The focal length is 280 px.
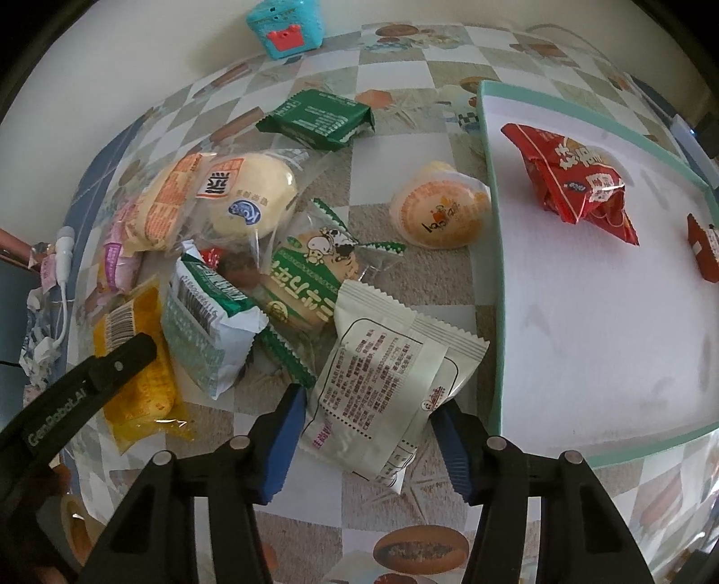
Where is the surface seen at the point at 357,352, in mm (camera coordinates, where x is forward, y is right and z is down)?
(105, -3, 14)

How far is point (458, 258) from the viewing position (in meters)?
0.137

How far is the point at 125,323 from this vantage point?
4.84 inches

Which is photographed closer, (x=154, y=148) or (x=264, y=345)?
(x=264, y=345)

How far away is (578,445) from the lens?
0.104 meters

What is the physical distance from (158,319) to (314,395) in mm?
120

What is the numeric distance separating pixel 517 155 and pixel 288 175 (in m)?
0.145

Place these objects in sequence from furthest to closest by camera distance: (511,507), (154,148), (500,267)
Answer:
(154,148) → (500,267) → (511,507)

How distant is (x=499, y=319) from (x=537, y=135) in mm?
104

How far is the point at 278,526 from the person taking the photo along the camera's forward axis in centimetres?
12.4

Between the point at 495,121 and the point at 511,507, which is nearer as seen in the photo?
the point at 511,507

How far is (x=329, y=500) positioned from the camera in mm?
124

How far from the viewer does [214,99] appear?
0.224 meters

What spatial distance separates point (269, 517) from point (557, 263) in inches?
8.69

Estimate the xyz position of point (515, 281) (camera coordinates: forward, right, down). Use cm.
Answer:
(12.7, 7.8, -1.8)

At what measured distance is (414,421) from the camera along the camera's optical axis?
99 millimetres

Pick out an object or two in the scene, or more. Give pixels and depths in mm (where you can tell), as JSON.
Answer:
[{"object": "red packet", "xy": [704, 252]}, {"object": "green-and-white packet", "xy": [210, 315], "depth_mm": 109}, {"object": "small red wrapper", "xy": [210, 255], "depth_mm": 150}]

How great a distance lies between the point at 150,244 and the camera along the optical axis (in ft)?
0.473
